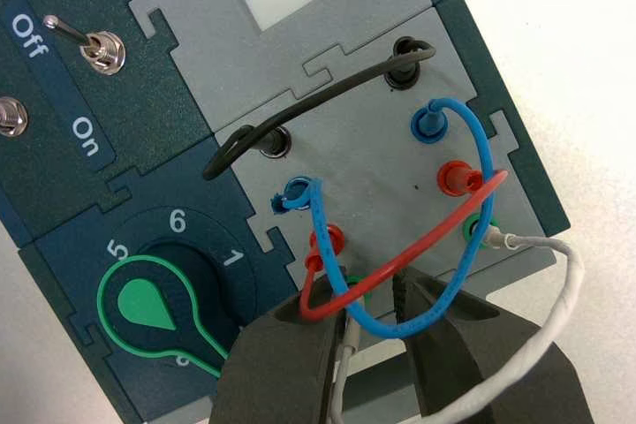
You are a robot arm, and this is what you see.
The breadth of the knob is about 2.1 inches.
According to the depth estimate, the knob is 5.7 inches from the camera.
